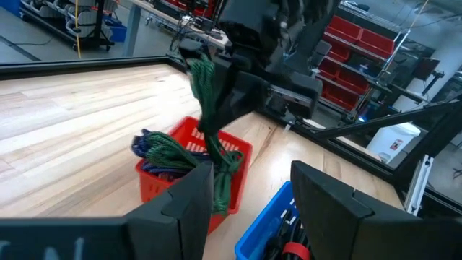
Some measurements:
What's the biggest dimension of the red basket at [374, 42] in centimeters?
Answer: 50 centimetres
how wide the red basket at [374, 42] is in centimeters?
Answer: 26 centimetres
